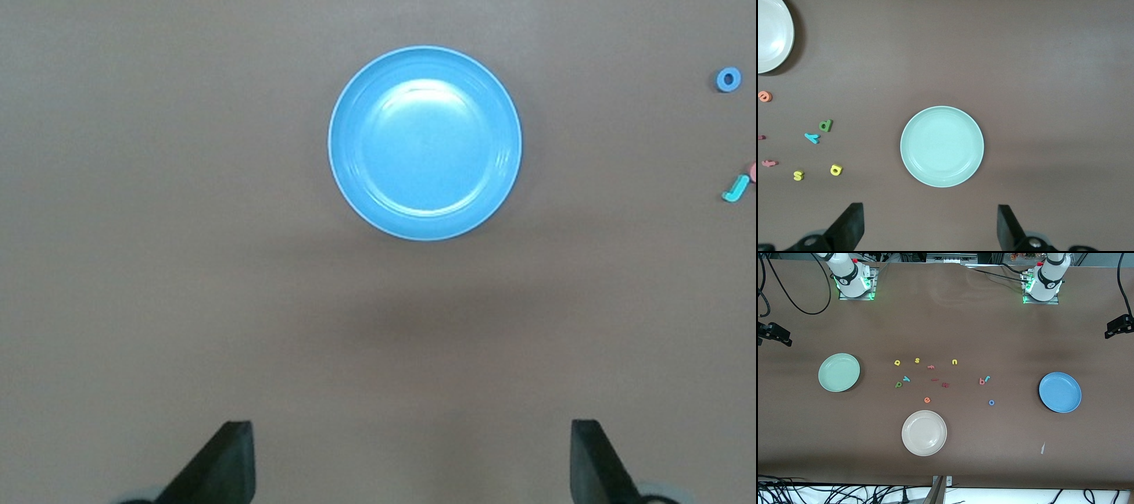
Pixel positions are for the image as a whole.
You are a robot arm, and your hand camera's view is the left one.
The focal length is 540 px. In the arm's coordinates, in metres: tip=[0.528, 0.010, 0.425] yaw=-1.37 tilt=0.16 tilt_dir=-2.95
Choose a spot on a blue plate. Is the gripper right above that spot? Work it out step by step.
Blue plate: pixel (426, 142)
Spot straight below the gripper: (438, 189)
Gap right in the image ≈ -0.011 m
Gap up in the image ≈ 0.050 m
Image right, in the arm's axes = (cos(yaw), sin(yaw)) = (cos(-1.37), sin(-1.37)) = (0.199, -0.980)
Image up, in the arm's axes = (-sin(yaw), cos(yaw)) = (0.980, 0.199)
Move = gap right × image right + gap up × image up = -0.011 × (0.199, -0.980) + 0.050 × (0.980, 0.199) = (0.047, 0.021) m
New position = tip + move = (0.528, 0.010) + (0.047, 0.021) = (0.575, 0.031) m
Distance to move = √(0.047² + 0.021²) = 0.051 m
Lined up (within 0.02 m)? 0.051 ≥ 0.02, so no
